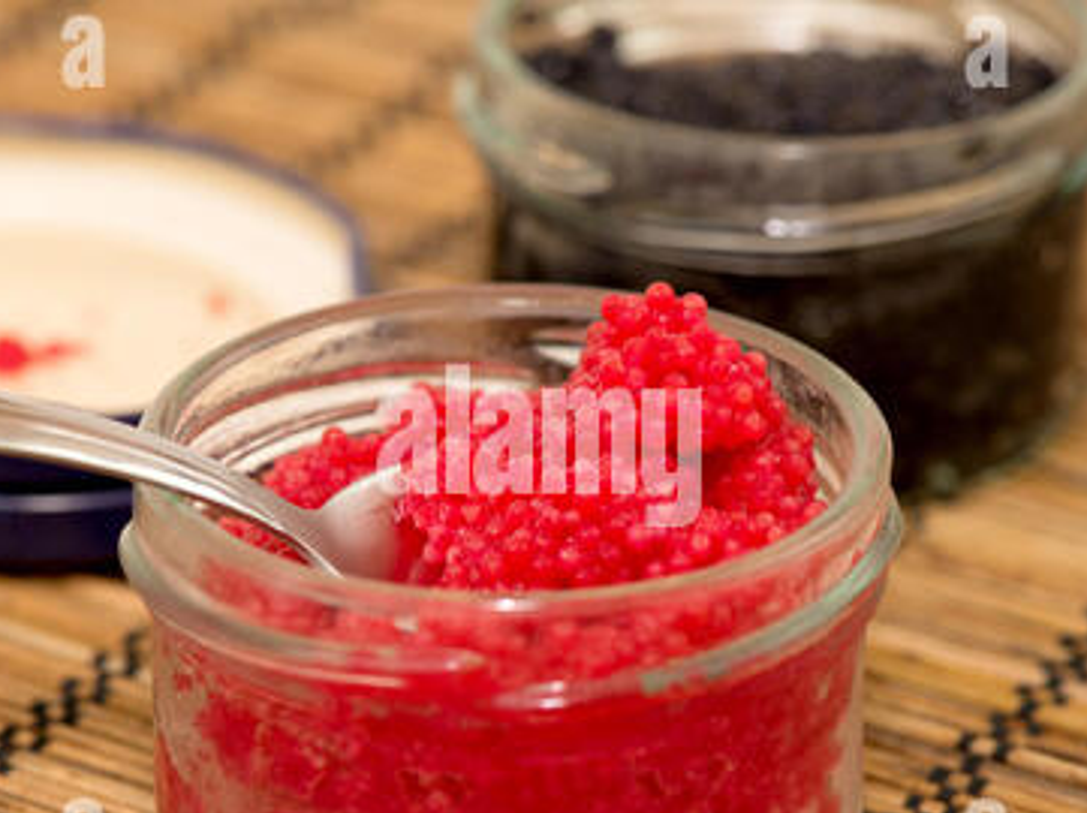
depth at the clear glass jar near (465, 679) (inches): 11.5
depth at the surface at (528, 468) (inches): 12.1
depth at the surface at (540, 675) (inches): 11.6
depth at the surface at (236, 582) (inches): 11.9
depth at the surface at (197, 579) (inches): 12.1
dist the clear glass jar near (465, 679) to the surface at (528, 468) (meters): 0.023
